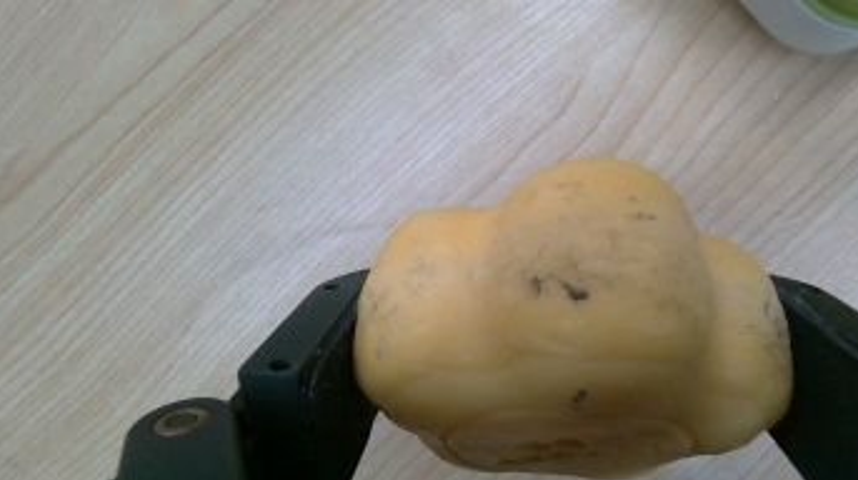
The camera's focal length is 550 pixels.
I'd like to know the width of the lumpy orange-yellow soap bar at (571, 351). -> 0.064 m
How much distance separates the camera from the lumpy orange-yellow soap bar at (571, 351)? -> 0.063 m
